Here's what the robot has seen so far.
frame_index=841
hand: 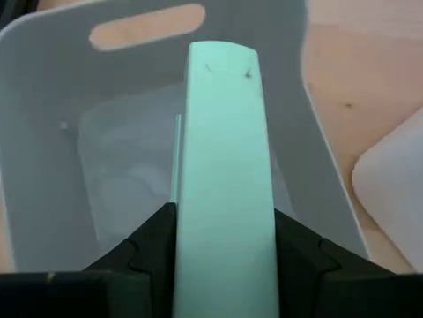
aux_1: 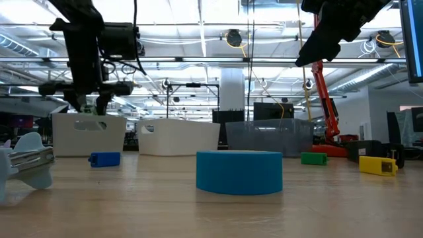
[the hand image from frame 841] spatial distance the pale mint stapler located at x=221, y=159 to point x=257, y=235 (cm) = 2.4
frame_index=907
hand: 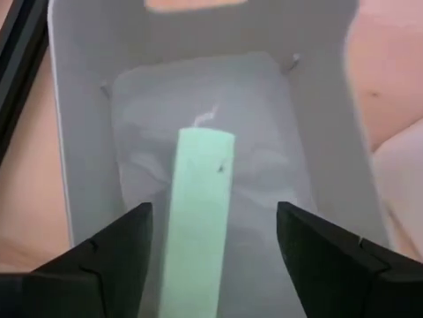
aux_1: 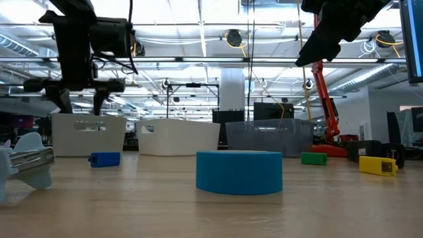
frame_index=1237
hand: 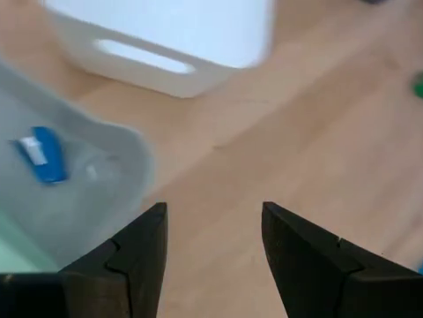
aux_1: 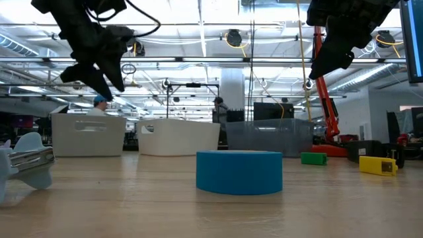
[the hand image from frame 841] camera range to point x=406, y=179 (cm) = 14.6
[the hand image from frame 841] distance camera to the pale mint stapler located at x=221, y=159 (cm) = 8.7
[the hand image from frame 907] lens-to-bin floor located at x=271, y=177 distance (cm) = 20.1
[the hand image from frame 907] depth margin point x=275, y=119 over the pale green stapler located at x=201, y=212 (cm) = 6.9
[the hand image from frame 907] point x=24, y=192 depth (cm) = 18.0
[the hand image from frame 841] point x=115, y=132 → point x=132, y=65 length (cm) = 4.7
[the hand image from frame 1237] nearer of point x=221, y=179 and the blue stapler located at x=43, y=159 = blue stapler located at x=43, y=159
